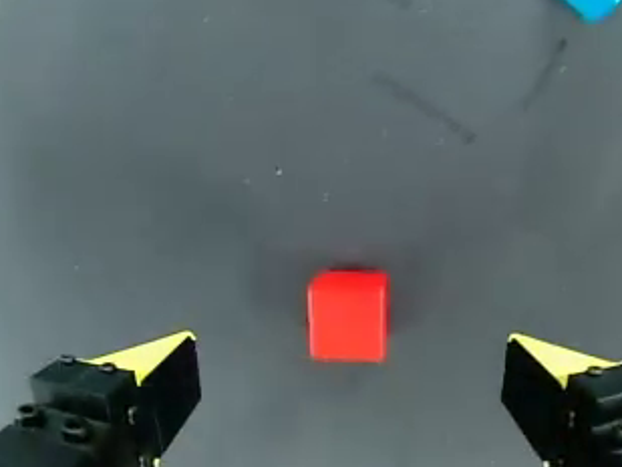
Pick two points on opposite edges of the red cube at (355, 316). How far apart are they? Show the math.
True size ≈ 3.1 cm
Edge pixels: (306, 316), (387, 316)
Apparent size = 387 - 306 = 81 px
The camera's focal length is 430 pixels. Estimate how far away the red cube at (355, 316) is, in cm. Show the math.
Depth = focal length * true size / apparent size = 430 * 3.1 / 81 = 16.5 cm
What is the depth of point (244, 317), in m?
0.192
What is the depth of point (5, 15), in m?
0.208
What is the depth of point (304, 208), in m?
0.188
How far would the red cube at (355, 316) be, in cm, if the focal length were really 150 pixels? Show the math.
Depth = focal length * true size / apparent size = 150 * 3.1 / 81 = 5.7 cm
